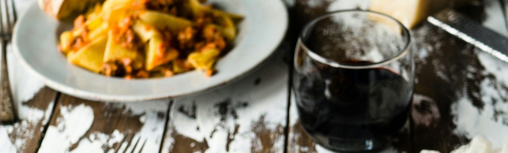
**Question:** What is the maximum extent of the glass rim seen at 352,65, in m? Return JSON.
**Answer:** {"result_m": 0.071}

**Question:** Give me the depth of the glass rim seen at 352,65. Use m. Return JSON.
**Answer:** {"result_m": 0.460}

